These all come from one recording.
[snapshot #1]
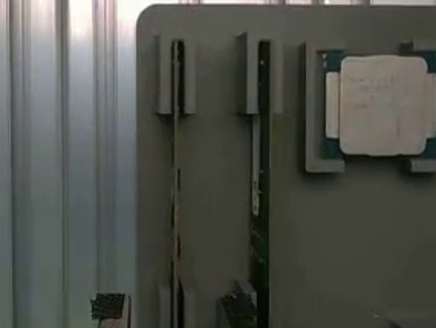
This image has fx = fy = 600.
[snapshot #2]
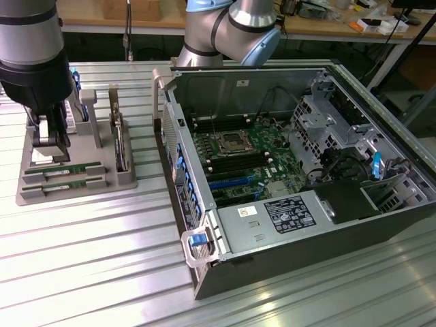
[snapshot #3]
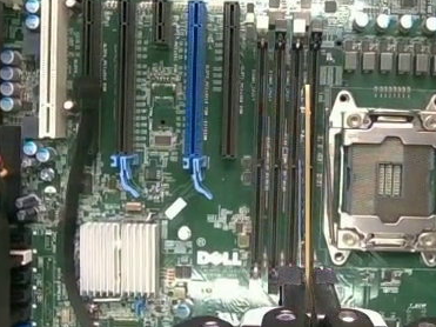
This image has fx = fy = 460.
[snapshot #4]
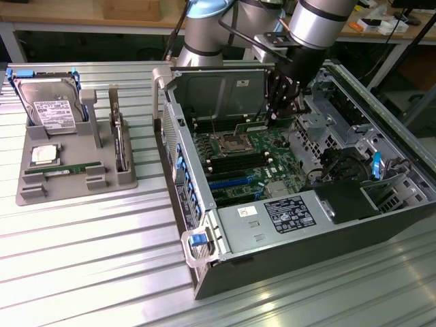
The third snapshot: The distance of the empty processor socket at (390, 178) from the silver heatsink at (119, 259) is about 16.7 centimeters.
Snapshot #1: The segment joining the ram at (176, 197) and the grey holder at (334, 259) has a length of 7.9 centimeters.
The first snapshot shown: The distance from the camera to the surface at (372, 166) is 28.7 centimeters.
